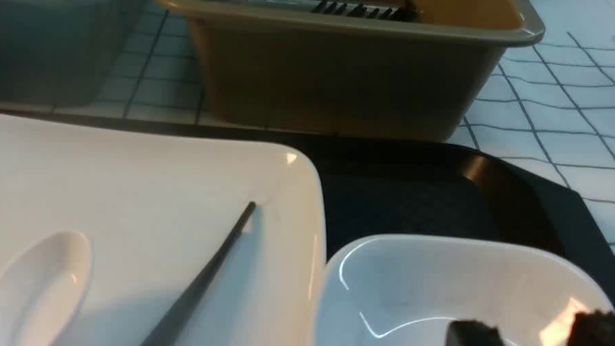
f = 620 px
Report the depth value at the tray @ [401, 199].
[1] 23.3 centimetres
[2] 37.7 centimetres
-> 2
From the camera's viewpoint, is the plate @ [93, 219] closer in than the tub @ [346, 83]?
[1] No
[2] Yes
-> 2
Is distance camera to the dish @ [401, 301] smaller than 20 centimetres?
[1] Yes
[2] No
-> 2
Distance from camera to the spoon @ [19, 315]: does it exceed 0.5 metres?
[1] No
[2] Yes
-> 1
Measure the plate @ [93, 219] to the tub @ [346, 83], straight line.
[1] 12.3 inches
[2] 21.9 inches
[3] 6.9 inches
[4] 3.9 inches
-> 3
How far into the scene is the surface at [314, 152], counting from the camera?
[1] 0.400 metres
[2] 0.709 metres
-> 1
